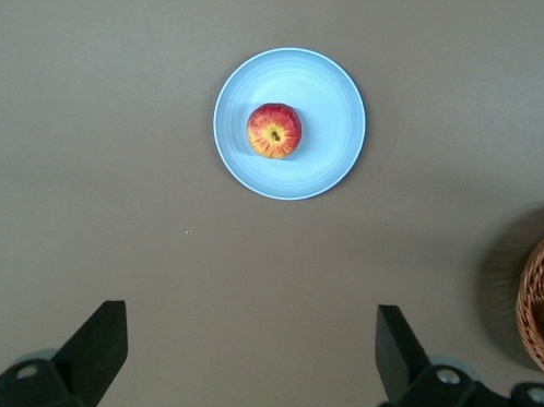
lateral gap from the jaws to the blue plate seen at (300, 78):
1.5 in to the right.
claw alignment to the apple:
0.1 in to the right, 3.2 in up.
